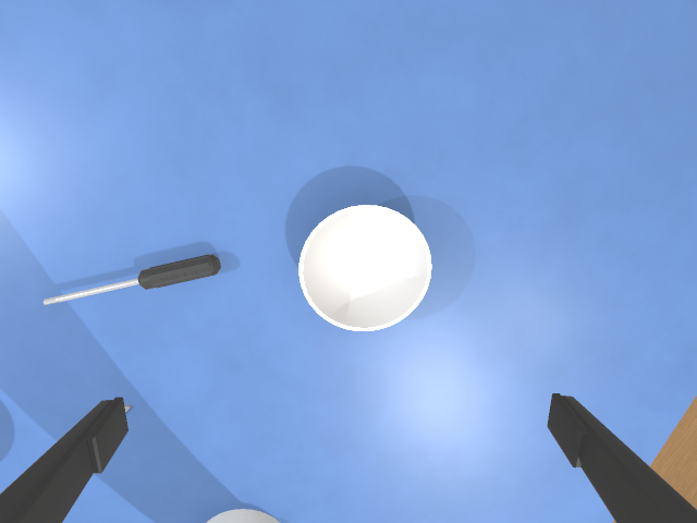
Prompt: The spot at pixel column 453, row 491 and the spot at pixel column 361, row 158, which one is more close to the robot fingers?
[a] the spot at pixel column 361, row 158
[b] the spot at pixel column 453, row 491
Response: a

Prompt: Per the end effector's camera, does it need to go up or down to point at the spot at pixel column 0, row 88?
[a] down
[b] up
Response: b

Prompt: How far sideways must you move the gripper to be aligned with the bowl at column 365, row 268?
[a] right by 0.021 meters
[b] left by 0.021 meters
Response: a

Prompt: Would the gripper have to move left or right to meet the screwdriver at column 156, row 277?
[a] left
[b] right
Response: a

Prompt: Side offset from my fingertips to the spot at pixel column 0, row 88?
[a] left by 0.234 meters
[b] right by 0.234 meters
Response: a

